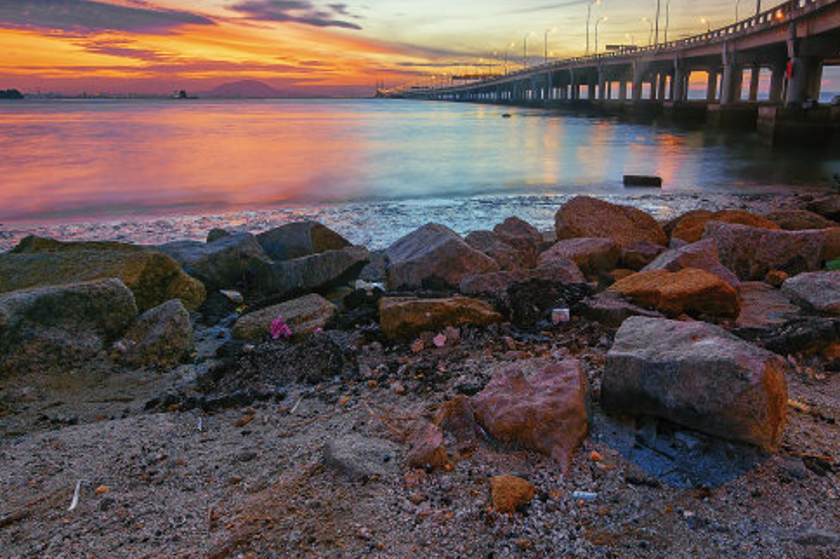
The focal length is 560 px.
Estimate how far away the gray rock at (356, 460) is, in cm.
268.6
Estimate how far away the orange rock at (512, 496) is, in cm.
237.5
